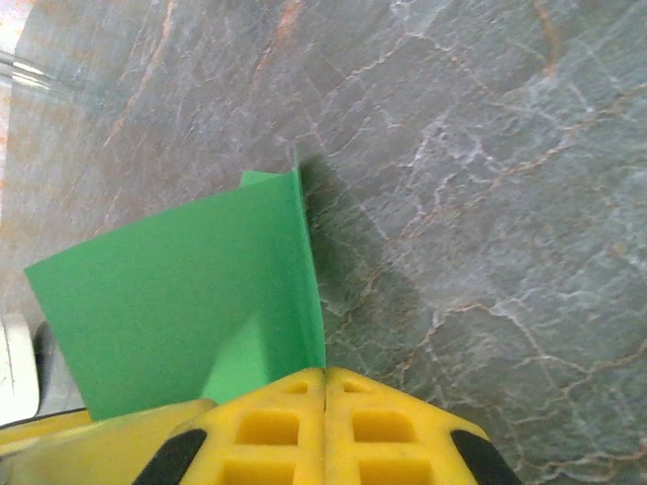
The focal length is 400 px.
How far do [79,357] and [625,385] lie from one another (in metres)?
0.128

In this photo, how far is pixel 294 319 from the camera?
12.4 cm

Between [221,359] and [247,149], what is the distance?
83 millimetres

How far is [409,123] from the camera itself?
109 mm

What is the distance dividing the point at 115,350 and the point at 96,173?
21.4cm

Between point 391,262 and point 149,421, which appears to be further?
point 391,262

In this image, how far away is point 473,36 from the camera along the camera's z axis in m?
0.099

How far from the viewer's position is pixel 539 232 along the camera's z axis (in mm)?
84

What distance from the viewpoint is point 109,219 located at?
0.251m

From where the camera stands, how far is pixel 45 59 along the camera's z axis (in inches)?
16.85

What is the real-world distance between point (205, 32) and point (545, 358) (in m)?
0.198

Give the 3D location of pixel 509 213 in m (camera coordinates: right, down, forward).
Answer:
(0.041, -0.006, 0.089)

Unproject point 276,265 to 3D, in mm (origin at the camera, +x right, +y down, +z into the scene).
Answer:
(-16, 8, 125)

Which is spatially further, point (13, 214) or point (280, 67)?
point (13, 214)

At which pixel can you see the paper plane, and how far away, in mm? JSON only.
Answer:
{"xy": [192, 293], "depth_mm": 114}

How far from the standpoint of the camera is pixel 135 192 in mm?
228

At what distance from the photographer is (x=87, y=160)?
0.295 metres

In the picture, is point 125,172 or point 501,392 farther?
point 125,172
